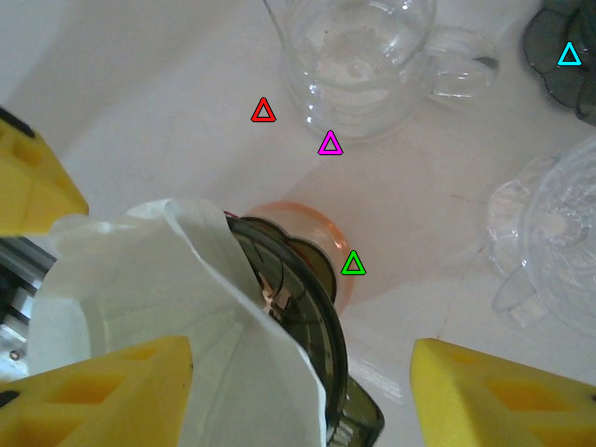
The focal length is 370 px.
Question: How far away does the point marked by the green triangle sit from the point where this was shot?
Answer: 27.9 centimeters

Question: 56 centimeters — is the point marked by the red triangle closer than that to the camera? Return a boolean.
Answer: true

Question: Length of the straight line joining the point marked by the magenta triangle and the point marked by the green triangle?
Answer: 9.3 centimeters

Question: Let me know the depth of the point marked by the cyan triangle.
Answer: 23.0 centimeters

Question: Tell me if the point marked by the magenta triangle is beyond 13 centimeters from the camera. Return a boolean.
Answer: true

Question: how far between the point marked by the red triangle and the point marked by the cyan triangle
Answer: 20.7 centimeters

